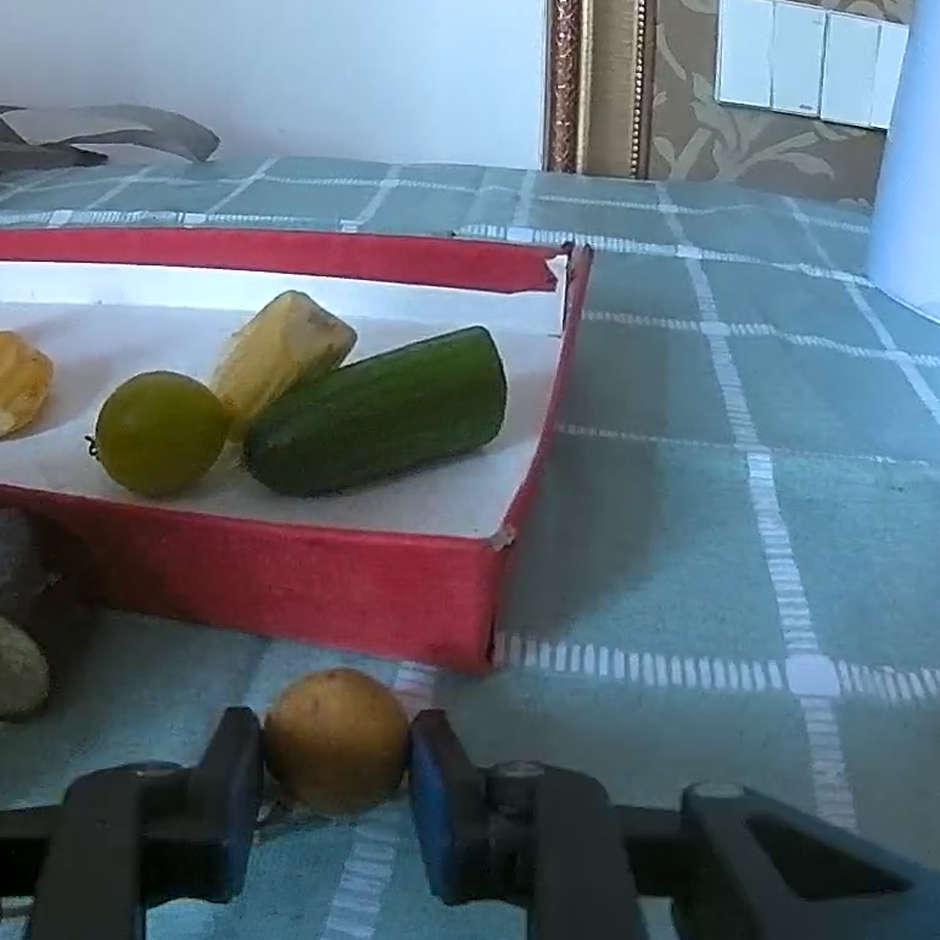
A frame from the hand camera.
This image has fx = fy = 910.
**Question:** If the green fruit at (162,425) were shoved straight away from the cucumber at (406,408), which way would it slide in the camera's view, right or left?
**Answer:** Left

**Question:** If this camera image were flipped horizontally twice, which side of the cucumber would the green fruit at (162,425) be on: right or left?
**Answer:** Left

